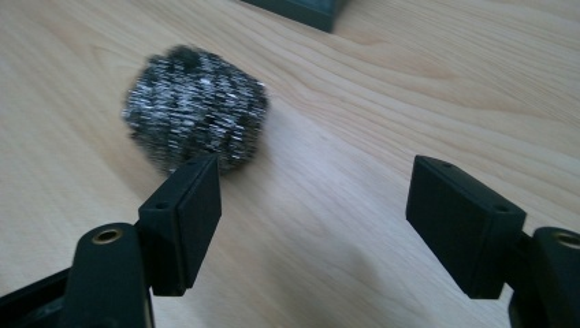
the steel-wool scrubber ball at column 194, row 126 depth value: 5 in
grip width for the steel-wool scrubber ball at column 194, row 126: 2 in
